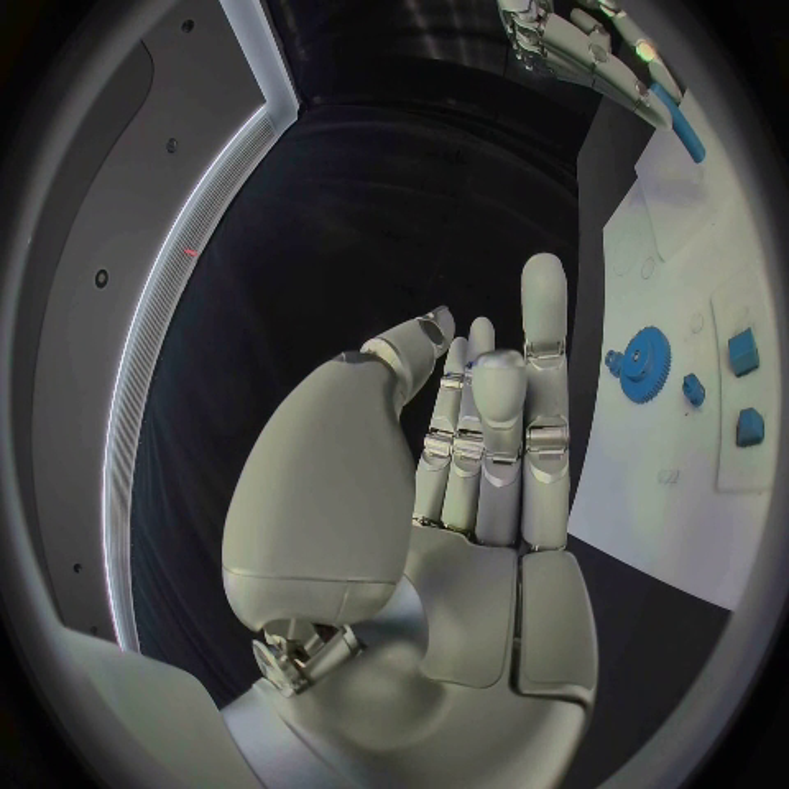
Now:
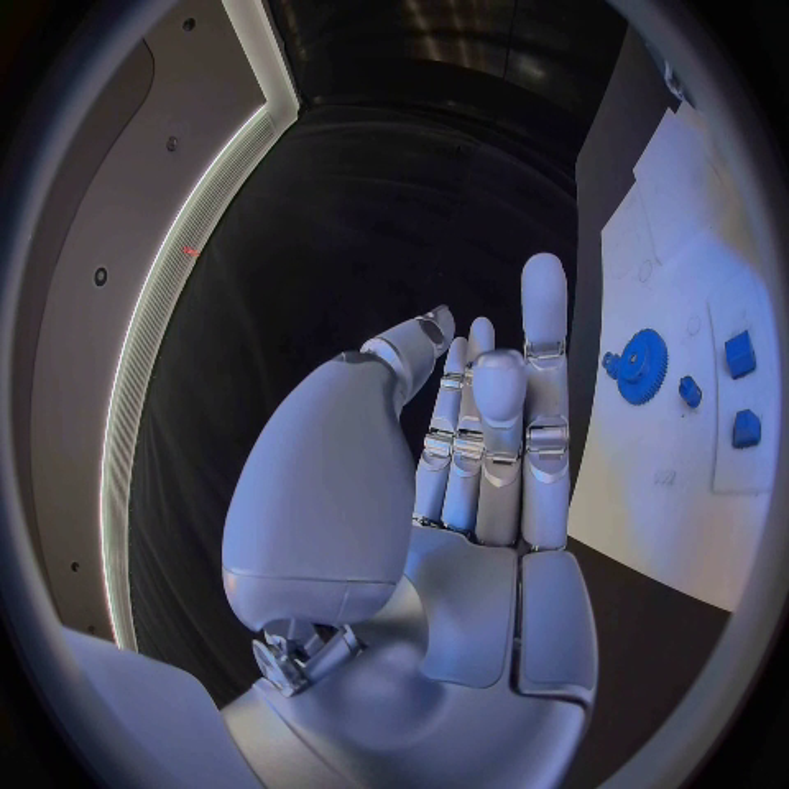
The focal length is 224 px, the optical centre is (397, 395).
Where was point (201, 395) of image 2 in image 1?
[202, 395]
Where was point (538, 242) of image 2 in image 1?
[538, 242]
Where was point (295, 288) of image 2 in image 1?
[295, 288]
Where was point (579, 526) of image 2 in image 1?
[580, 525]
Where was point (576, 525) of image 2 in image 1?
[576, 523]
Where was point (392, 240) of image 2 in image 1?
[392, 240]
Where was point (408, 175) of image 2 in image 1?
[408, 175]
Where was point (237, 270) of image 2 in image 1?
[238, 271]
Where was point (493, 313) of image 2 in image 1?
[494, 312]
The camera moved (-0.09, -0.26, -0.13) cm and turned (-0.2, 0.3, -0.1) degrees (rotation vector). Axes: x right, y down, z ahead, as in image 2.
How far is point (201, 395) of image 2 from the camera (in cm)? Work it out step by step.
In image 1: (202, 395)
Lens distortion: too large to triangulate
Depth by eye ≈ 66.5 cm
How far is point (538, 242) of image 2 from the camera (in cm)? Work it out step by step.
In image 1: (538, 242)
Lens distortion: too large to triangulate
Depth by eye ≈ 53.3 cm
